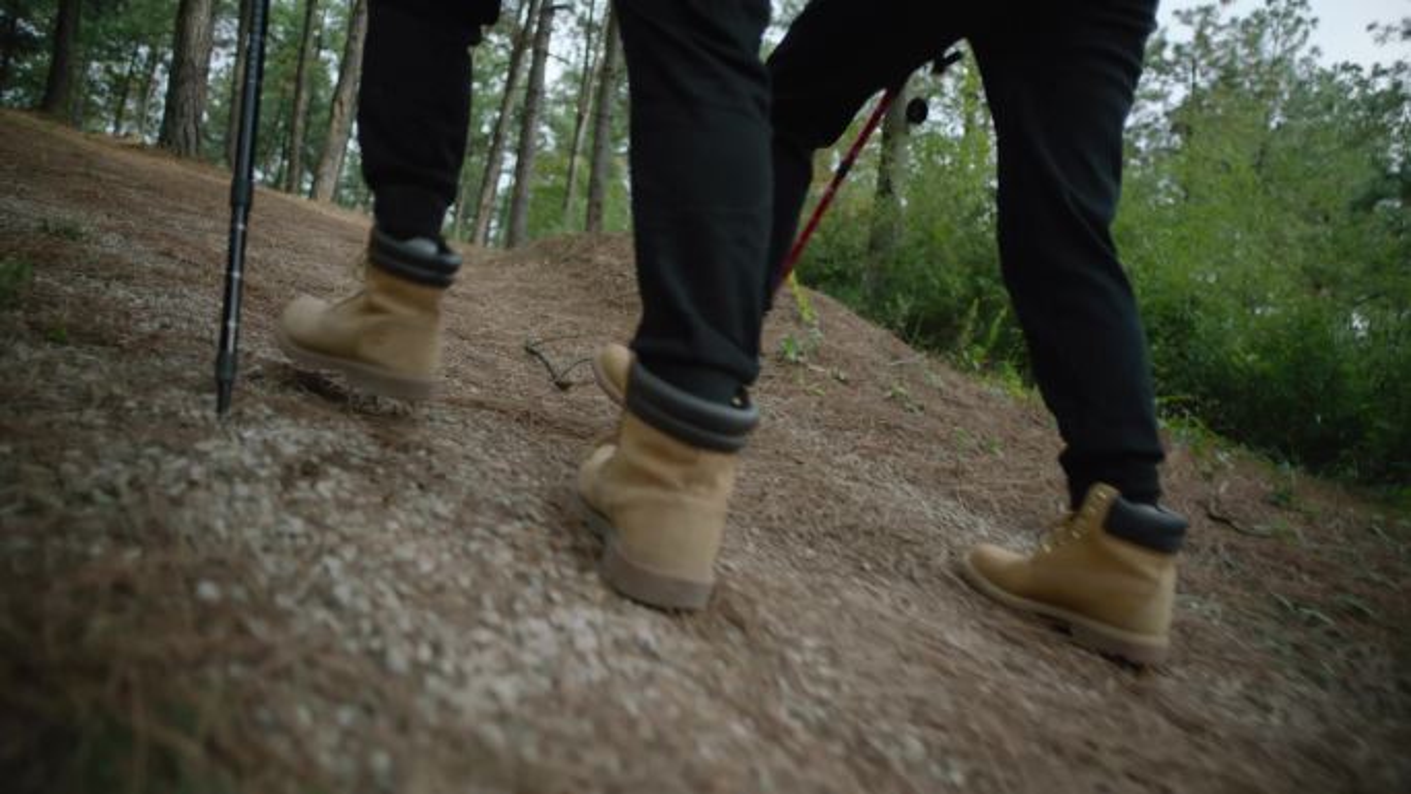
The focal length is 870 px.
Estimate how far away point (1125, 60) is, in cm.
89.8
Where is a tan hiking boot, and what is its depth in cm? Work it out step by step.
Pixel: (665, 491)
Endpoints: (650, 605), (677, 390)
Apparent size = sqrt((677 - 650)^2 + (605 - 390)^2) = 217 px
Real size ≈ 17.7 cm
Depth = focal length * real size / apparent size = 870 * 17.7 / 217 = 71.0 cm
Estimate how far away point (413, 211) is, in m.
0.875
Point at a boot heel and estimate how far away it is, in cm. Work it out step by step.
Pixel: (650, 582)
Endpoints: (599, 566), (706, 603)
Apparent size = sqrt((706 - 599)^2 + (603 - 566)^2) = 113 px
Real size ≈ 9.2 cm
Depth = focal length * real size / apparent size = 870 * 9.2 / 113 = 70.8 cm
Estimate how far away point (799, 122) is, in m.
1.015
